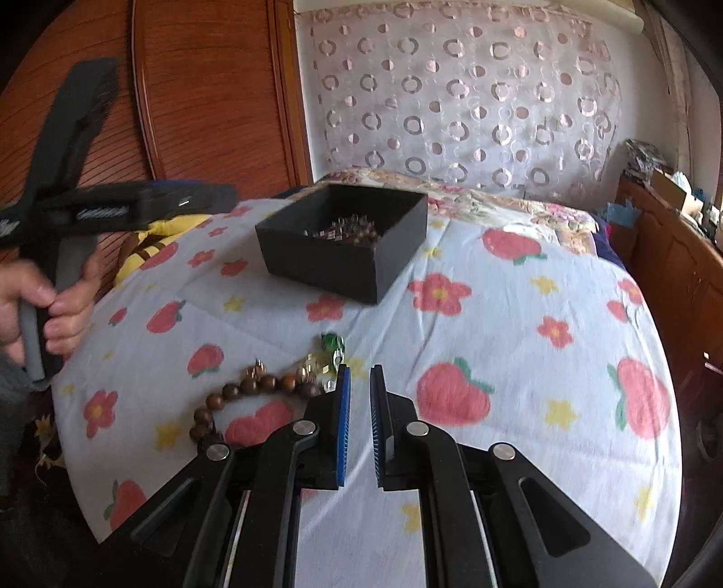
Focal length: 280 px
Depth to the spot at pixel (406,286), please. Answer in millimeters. ~244 mm.
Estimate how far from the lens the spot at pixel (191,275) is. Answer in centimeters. ~29.7 cm.
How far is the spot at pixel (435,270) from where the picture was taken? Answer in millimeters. ~259 mm.
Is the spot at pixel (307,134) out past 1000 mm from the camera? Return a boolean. True
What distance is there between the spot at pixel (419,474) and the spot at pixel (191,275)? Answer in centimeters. ~33.2 cm.
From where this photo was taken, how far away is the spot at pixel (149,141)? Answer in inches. ~22.3 in.
